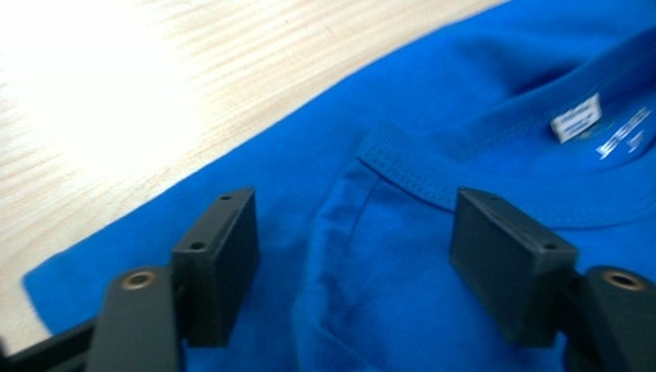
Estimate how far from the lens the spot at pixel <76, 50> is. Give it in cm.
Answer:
16.6
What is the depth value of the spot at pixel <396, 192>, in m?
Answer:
0.110
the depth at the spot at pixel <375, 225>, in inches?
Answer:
4.1
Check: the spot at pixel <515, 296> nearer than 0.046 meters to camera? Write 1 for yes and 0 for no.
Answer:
0
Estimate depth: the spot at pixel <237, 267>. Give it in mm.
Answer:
77
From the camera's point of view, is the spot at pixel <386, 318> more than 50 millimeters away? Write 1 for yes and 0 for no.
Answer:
1
